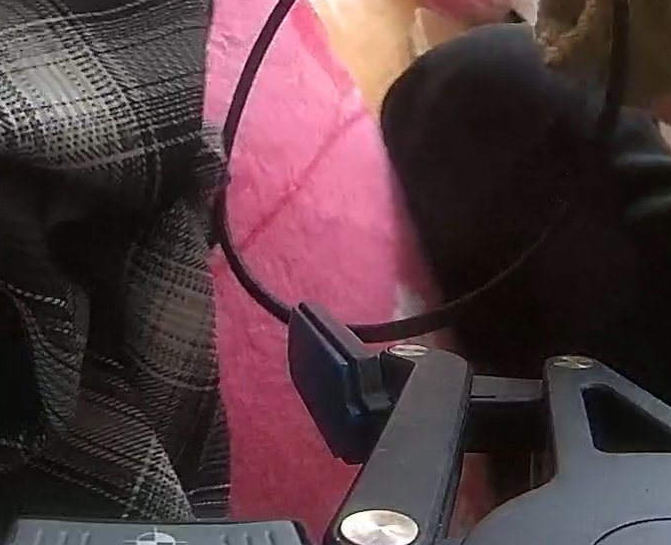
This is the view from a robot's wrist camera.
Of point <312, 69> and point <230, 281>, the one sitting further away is point <312, 69>.
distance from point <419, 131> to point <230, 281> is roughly 12.0 cm
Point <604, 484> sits 7.6 cm from the camera.
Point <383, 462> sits 8.5 cm from the camera.
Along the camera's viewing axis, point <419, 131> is 29.6 cm out.
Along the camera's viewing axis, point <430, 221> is 28.7 cm out.
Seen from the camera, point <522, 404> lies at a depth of 10.5 cm.
